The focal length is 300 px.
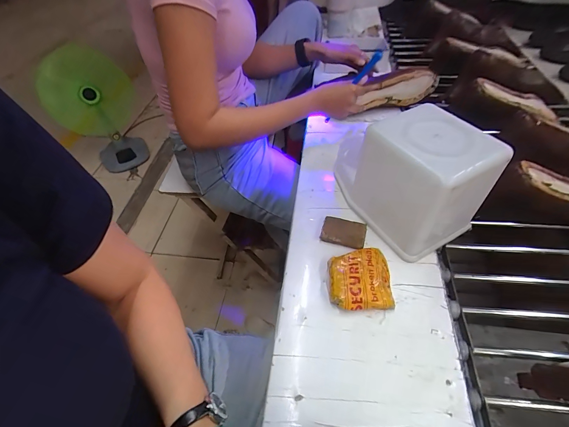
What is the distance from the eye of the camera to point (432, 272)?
44.3 cm

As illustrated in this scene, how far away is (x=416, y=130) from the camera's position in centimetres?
40.7

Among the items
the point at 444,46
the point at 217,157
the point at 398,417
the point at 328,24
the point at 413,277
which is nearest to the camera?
the point at 398,417

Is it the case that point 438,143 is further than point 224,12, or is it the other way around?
point 224,12

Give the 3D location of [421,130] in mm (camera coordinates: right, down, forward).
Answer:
(187, -112, 407)

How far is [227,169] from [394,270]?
447mm

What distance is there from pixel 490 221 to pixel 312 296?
37.5 centimetres

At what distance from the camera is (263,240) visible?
1.067m

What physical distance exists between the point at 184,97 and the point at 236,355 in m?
0.441

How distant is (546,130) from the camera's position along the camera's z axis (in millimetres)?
568

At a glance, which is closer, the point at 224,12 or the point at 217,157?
the point at 224,12

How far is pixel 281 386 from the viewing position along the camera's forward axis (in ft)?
1.174

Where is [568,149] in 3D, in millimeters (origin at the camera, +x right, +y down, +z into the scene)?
(557, -125, 587)

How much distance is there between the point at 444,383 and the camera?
354 millimetres

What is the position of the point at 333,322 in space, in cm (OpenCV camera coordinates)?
(6.7, 14.7, 40.5)

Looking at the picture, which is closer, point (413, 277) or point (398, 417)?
point (398, 417)

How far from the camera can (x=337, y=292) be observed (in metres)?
0.412

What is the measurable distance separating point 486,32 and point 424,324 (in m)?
0.941

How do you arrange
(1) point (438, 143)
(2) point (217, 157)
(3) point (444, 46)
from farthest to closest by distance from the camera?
1. (3) point (444, 46)
2. (2) point (217, 157)
3. (1) point (438, 143)

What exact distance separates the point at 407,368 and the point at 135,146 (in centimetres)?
207.1

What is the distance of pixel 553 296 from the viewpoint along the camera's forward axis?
504 mm

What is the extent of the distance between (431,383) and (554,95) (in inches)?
35.31

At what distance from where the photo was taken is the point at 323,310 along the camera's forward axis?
1.368 feet
